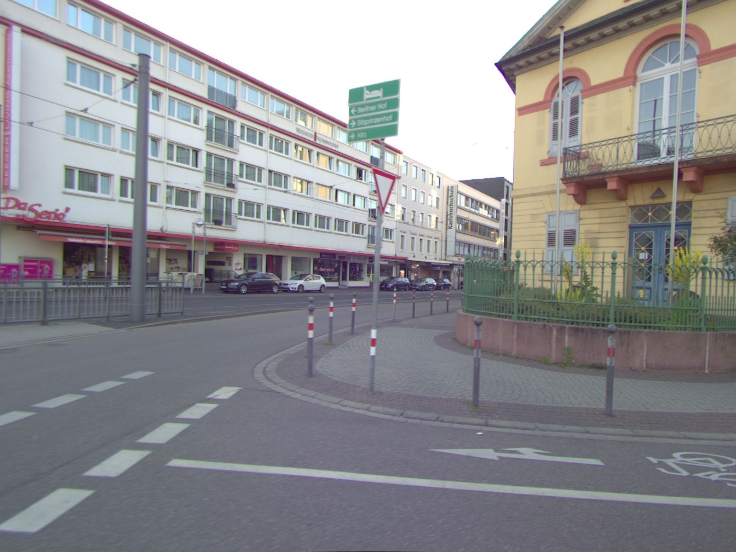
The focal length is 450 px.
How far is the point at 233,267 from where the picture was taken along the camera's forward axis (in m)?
34.9

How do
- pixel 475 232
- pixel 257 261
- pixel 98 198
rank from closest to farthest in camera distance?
1. pixel 98 198
2. pixel 257 261
3. pixel 475 232

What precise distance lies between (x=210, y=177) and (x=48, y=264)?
1232 centimetres

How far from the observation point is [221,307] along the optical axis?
1527 cm

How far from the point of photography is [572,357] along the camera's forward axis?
7511 mm

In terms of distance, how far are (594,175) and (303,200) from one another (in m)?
30.9

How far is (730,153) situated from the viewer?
10.7 m

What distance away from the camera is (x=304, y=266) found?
42.6 metres

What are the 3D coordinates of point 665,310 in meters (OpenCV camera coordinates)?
(5.02, 0.55, 7.59)

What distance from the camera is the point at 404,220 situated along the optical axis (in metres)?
57.1

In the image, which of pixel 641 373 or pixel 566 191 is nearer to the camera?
pixel 641 373

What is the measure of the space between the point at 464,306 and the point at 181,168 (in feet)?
88.6

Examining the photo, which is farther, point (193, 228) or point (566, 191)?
point (193, 228)

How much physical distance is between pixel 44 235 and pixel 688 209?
26.3 m

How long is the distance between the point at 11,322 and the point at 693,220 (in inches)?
650

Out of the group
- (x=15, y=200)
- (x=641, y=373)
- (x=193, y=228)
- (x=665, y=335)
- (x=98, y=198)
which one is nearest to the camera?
(x=641, y=373)

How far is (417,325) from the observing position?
12015mm

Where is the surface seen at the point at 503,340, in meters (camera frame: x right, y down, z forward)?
(2.49, 1.14, 8.27)

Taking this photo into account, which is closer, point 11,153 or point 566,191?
point 566,191

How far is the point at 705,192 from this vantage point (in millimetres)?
11555

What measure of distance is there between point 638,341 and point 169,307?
527 inches

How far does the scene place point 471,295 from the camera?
30.5ft

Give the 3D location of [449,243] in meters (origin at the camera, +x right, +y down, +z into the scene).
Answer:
(11.94, -4.58, 66.42)
